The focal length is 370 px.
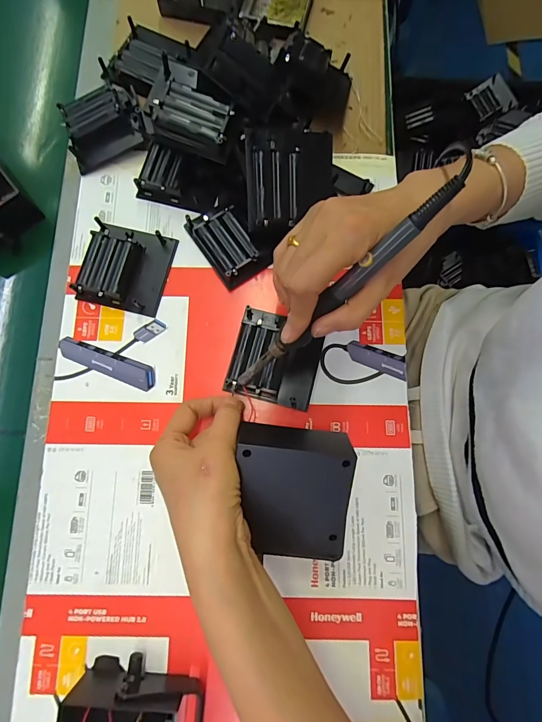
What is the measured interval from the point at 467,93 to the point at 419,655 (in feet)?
3.26

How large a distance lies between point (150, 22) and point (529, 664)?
81.5 centimetres

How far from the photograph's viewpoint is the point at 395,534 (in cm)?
30.4

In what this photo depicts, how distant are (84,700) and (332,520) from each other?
211mm

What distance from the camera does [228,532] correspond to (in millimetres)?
221

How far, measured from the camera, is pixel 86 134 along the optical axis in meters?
0.36

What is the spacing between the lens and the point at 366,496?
31.1 cm

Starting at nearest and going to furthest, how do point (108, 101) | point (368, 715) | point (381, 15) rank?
1. point (368, 715)
2. point (108, 101)
3. point (381, 15)

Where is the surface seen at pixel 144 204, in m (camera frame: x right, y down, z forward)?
(-0.127, -0.156, 0.367)

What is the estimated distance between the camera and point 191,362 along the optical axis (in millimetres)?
339

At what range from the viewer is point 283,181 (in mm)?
306

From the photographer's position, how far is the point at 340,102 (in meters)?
0.38

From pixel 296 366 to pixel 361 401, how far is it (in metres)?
0.07

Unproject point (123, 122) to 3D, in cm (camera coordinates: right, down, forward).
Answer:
(-14.6, -23.5, 36.2)

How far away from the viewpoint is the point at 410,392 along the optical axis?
38.6 centimetres

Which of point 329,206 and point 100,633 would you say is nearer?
point 329,206

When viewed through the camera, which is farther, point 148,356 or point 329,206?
point 148,356

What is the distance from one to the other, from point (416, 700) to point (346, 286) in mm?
322

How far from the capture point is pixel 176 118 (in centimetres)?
29.9

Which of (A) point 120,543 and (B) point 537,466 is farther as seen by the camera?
(A) point 120,543

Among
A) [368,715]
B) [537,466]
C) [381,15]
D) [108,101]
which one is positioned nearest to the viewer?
[537,466]

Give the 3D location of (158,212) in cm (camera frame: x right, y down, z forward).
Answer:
(-11.2, -14.8, 36.5)

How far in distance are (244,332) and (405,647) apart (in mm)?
285
